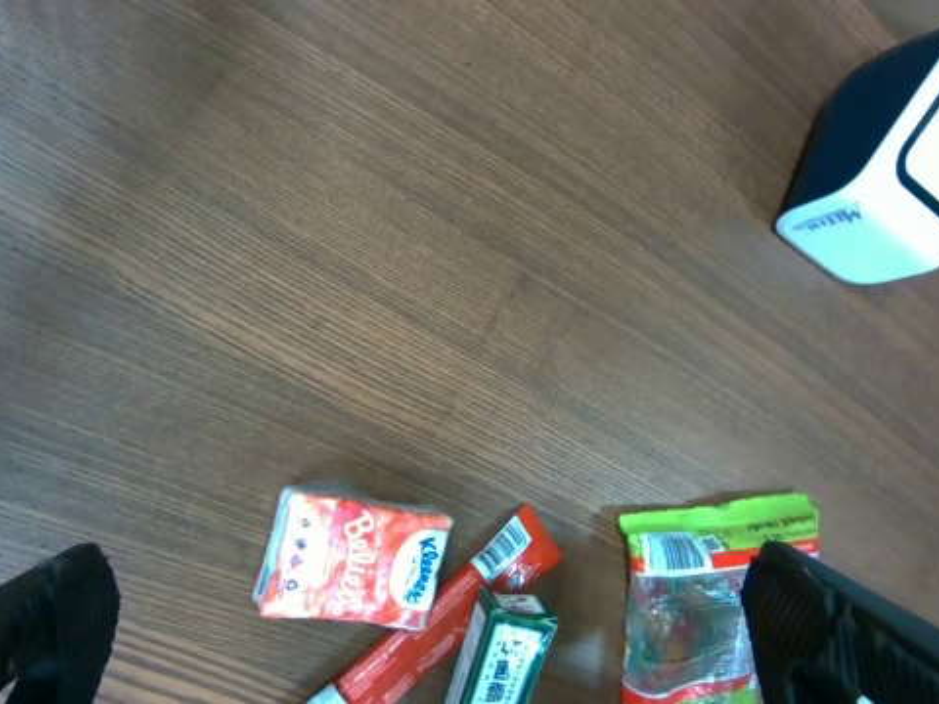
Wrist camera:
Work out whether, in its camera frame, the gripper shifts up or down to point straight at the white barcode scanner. up
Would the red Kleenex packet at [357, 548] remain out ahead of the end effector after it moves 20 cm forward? no
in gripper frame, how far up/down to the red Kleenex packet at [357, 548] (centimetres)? 11 cm down
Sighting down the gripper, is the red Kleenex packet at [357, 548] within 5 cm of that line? no
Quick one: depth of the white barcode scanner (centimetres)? about 32 cm
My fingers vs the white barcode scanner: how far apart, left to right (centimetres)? 26 cm right
